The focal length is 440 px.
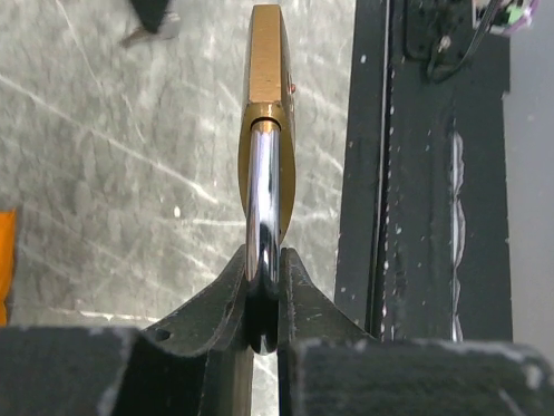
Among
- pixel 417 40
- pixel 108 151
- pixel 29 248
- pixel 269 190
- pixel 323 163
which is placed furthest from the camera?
pixel 417 40

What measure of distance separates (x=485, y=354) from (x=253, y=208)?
73 millimetres

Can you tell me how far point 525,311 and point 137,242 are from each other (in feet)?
1.085

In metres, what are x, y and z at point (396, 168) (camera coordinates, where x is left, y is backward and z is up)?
(-0.106, -0.384, 0.035)

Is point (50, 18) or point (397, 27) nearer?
point (50, 18)

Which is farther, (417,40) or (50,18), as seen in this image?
(417,40)

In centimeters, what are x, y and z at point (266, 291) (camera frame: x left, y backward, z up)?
(0.2, -10.2, -1.9)

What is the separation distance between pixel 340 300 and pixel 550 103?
29.3cm

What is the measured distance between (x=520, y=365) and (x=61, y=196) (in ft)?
1.172

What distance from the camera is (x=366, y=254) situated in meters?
0.368

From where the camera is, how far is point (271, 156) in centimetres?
10.8

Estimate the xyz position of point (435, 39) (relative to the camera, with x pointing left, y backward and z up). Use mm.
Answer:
(-152, -410, 161)

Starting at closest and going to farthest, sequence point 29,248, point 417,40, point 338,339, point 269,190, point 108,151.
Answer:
point 338,339, point 269,190, point 29,248, point 108,151, point 417,40

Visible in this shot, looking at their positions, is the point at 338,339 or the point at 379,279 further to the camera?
the point at 379,279

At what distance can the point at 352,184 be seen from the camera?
38.1 centimetres

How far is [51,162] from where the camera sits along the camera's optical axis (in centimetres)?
34.3

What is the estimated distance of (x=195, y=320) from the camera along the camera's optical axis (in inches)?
3.34

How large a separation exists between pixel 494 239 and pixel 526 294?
55 mm

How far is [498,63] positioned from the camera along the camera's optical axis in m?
0.424

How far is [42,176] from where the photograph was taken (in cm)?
34.0

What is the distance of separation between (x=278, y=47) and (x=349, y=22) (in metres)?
0.324

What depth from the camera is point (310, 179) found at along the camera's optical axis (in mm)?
372

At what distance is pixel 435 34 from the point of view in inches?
16.21
